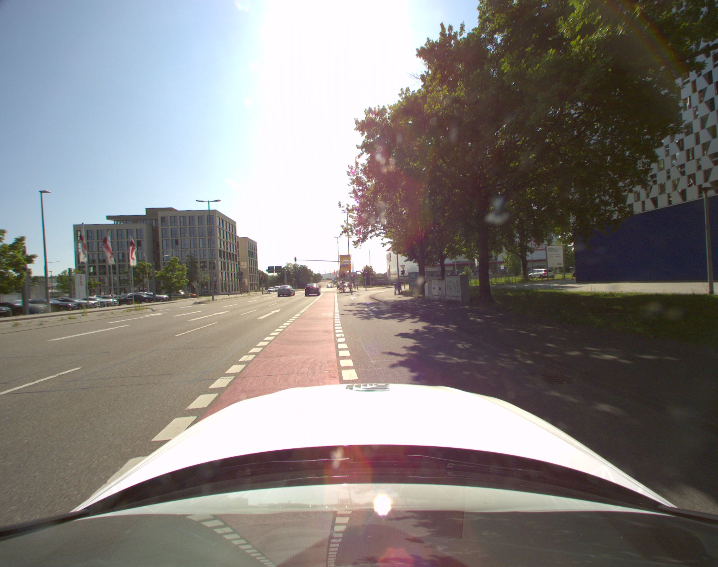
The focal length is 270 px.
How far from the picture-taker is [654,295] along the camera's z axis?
10883mm

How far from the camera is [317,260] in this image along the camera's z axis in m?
46.7

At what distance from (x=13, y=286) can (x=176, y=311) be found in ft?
50.6

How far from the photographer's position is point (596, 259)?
2220cm

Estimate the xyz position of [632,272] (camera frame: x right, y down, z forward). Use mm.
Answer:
(19527, -662, 19507)

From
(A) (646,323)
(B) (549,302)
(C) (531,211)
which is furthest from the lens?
(C) (531,211)

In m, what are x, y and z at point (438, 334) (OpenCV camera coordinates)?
(2.11, 1.47, 7.65)

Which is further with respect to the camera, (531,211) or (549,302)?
(531,211)

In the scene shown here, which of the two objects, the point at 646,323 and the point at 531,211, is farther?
the point at 531,211

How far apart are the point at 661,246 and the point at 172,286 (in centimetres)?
5432

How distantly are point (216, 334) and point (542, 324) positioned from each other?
32.5 feet

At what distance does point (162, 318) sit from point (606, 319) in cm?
1764

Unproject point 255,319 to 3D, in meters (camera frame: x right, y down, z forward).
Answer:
(-4.77, 1.65, 11.85)

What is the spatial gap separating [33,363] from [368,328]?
25.7 ft

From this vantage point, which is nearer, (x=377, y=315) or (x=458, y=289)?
(x=377, y=315)

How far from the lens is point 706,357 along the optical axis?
14.3 ft

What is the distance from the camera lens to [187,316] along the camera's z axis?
14.3 m

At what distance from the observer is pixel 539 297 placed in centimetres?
1379

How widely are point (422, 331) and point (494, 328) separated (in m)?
2.04

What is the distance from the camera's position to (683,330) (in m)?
5.89

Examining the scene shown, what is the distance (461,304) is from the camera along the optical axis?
14.4 meters

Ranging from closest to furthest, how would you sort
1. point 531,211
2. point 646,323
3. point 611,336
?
point 611,336
point 646,323
point 531,211

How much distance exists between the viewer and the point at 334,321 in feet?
35.7
